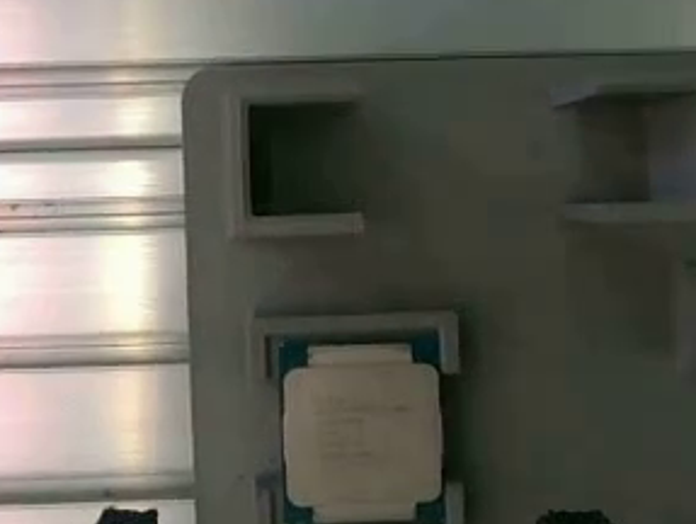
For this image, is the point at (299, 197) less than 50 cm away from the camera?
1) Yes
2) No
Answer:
1) Yes
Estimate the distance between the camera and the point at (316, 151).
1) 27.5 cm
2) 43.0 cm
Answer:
1) 27.5 cm
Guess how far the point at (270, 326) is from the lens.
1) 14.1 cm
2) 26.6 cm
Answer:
2) 26.6 cm
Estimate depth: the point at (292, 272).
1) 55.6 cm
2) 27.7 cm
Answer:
2) 27.7 cm
